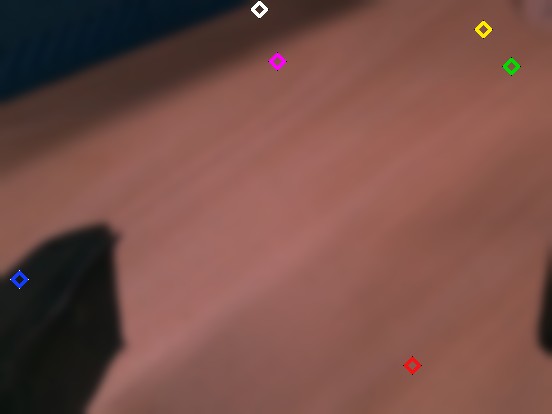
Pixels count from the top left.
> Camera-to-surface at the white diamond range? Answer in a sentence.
Measured from the camera, the surface at the white diamond is 20.5 cm away.
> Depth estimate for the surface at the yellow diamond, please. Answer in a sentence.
From the lens, the surface at the yellow diamond is about 22.1 cm away.
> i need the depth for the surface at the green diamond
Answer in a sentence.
In camera coordinates, the surface at the green diamond has a depth of 21.3 cm.
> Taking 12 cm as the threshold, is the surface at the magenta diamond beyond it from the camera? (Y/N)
Y
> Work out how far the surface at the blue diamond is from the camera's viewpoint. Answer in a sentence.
The distance from the camera to the surface at the blue diamond is 7.7 cm.
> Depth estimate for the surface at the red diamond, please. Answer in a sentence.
Along the camera's viewing axis, the surface at the red diamond is 14.4 cm out.
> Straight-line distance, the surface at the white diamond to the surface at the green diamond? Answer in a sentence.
The distance from the surface at the white diamond to the surface at the green diamond is 9.7 cm.
